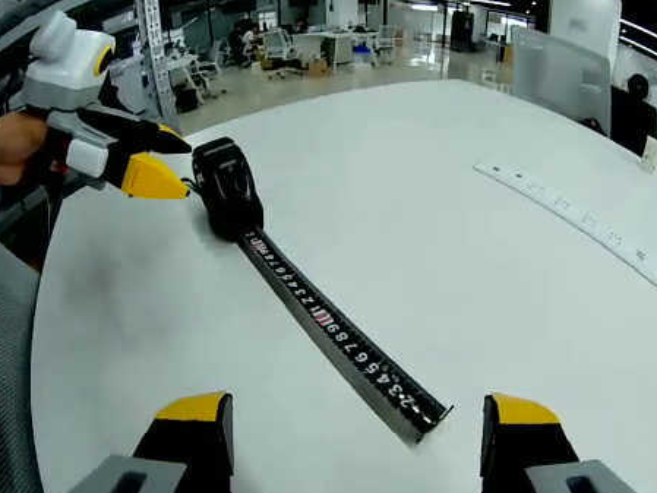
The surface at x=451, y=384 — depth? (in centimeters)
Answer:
16.5 centimeters
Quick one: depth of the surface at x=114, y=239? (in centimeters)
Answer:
32.4 centimeters
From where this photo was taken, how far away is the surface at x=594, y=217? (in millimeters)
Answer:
264 millimeters
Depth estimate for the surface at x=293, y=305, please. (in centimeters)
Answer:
21.6 centimeters
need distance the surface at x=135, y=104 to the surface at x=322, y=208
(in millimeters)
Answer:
1168 millimeters
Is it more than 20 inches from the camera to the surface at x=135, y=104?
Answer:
yes
